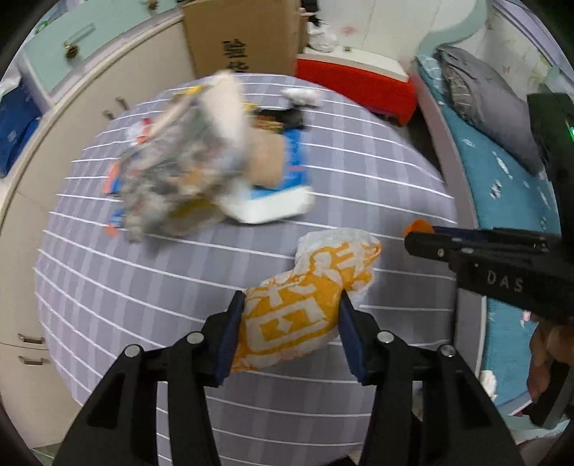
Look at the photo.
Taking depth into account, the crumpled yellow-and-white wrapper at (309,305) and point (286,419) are 4.8 inches apart.
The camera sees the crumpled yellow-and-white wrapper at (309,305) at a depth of 4.3 inches.
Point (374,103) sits 45.2 inches from the camera.
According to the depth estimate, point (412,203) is 8.3 inches from the camera.
